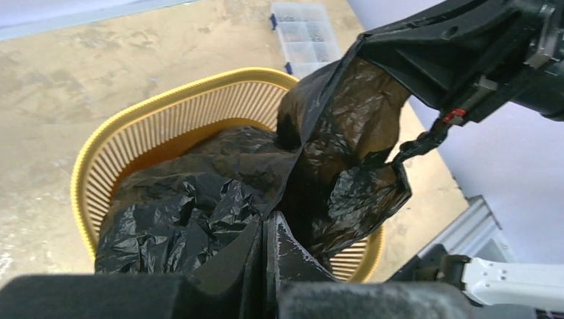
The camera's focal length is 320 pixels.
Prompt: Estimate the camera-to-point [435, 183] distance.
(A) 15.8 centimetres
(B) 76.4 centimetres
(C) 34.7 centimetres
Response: B

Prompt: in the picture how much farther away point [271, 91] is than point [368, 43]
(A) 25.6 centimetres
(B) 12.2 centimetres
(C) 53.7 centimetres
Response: B

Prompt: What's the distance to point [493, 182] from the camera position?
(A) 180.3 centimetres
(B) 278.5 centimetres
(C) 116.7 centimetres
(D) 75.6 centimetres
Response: D

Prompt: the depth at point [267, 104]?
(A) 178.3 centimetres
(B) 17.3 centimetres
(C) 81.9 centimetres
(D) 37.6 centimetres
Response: D

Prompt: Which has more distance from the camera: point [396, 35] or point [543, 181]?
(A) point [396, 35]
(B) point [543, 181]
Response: B

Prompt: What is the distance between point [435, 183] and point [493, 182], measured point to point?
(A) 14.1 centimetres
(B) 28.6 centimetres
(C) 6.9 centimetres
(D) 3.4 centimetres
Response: A

